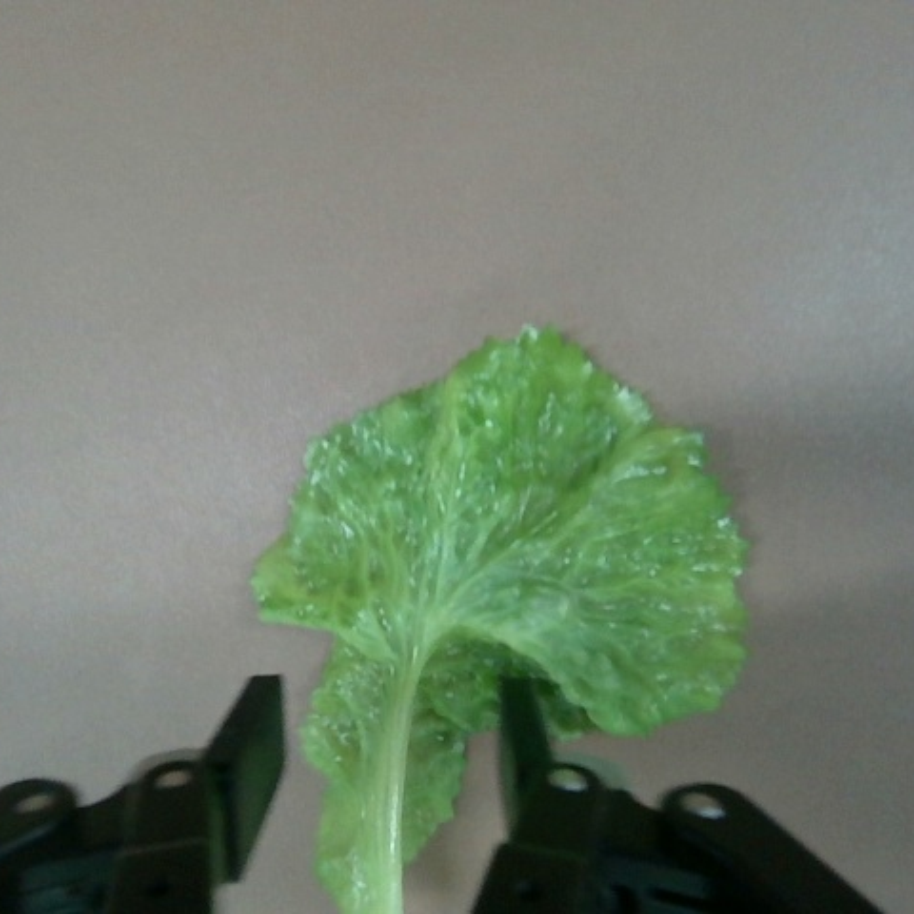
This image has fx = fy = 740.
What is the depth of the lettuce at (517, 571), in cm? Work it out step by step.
True size ≈ 13.0 cm
Edges: (309, 709), (703, 448)
Size in pixels = sqrt((703 - 309)^2 + (709 - 448)^2) = 473 px
Distance = focal length * true size / size in pixels = 740 * 13.0 / 473 = 20.3 cm
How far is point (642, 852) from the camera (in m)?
0.105
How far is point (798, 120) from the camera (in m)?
0.202
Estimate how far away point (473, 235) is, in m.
0.214
